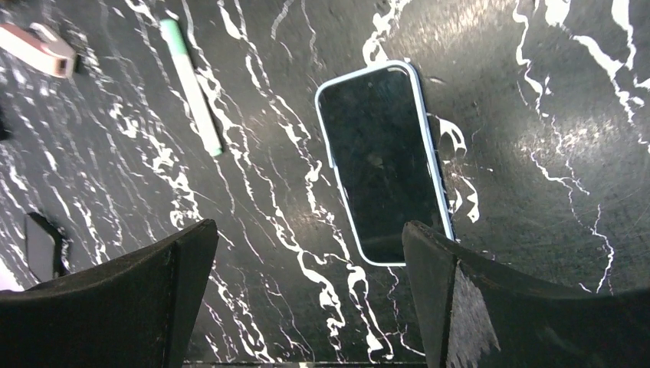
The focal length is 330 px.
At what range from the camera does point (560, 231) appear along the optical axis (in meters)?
0.219

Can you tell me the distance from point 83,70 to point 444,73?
379mm

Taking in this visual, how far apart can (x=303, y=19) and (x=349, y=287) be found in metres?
0.231

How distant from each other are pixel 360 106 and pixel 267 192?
0.128 metres

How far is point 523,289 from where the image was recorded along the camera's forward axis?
6.9cm

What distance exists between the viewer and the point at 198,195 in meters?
0.354

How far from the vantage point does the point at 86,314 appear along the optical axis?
67 mm

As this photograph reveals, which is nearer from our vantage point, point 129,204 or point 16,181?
point 129,204

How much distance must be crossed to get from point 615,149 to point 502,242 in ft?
0.288

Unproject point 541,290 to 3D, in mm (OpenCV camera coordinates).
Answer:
(45, 21, 68)

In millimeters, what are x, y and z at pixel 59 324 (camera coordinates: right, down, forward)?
(-49, 25, 60)

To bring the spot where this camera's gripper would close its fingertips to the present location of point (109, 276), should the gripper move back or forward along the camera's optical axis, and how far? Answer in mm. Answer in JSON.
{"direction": "back", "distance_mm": 68}

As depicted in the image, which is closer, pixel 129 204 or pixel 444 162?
pixel 444 162

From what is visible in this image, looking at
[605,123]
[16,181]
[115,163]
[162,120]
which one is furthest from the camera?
[16,181]

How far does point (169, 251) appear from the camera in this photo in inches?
4.08

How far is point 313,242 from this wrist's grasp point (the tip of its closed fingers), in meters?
0.164

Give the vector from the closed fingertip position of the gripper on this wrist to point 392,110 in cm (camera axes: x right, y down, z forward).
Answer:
(5.3, -7.0, 7.7)

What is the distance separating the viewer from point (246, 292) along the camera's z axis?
1.234 ft

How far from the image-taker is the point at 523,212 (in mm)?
225

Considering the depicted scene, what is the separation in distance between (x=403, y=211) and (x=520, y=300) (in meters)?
0.188

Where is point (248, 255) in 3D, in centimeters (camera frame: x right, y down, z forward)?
(-8.2, 7.3, 35.4)

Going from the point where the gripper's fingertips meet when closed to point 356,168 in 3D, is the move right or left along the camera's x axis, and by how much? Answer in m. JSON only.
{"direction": "right", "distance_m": 0.031}

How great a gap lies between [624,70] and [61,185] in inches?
24.15

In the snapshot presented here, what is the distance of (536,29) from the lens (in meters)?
0.188

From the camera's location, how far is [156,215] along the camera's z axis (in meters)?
0.398

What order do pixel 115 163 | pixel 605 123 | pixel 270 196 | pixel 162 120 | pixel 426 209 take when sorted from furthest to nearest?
1. pixel 115 163
2. pixel 162 120
3. pixel 270 196
4. pixel 426 209
5. pixel 605 123
